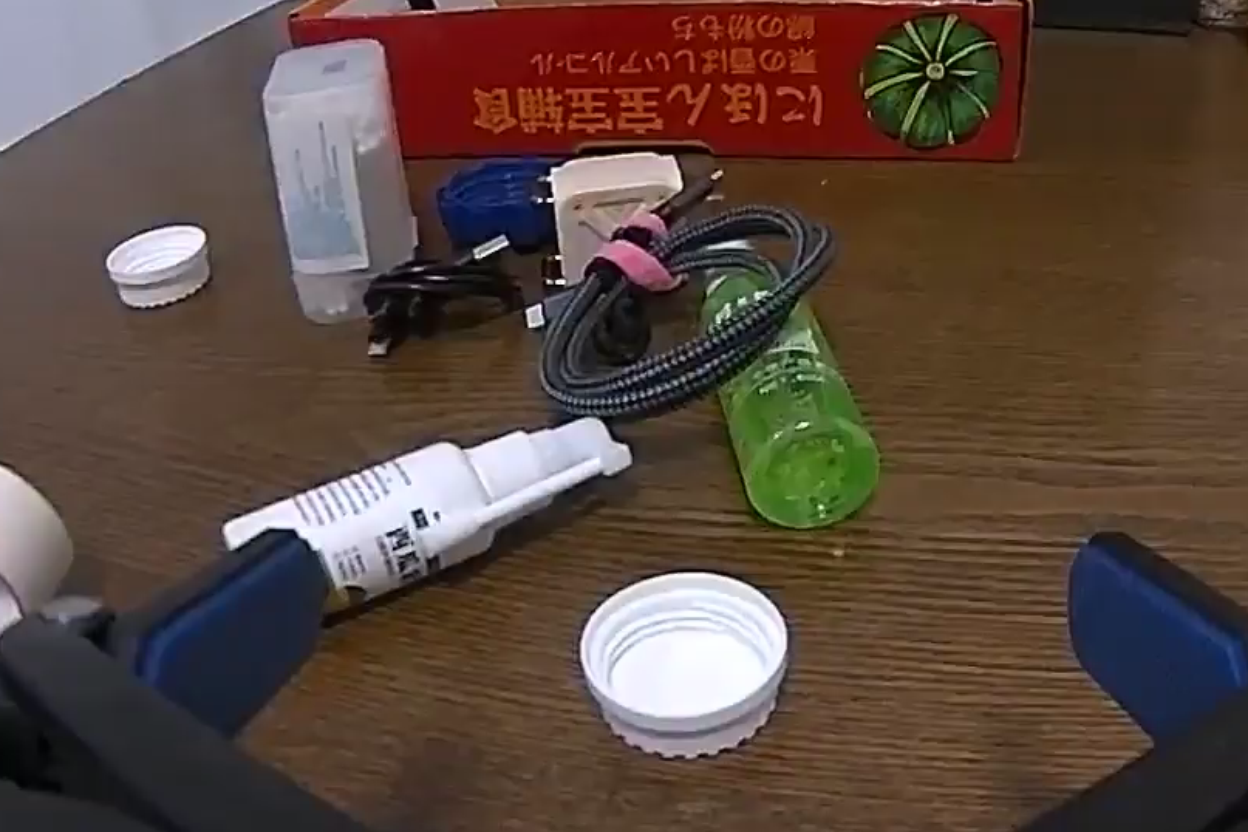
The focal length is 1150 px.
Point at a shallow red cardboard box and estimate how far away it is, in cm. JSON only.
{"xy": [777, 36], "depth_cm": 46.4}
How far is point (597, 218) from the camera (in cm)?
37.3
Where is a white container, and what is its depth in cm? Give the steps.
Location: (330, 112)
Endpoints: (277, 193), (403, 169)
Span in the image = √((403 − 277)² + (193 − 169)²) = 128 px
True span ≈ 4.3 cm
Depth = focal length × true span / span in the image = 1150 × 4.3 / 128 = 38.6 cm
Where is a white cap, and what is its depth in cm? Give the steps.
Location: (682, 656)
Endpoints: (582, 664), (786, 664)
Span in the image = 786 − 582 = 204 px
True span ≈ 4.0 cm
Depth = focal length × true span / span in the image = 1150 × 4.0 / 204 = 22.5 cm
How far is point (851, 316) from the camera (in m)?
0.37
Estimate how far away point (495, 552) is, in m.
0.27
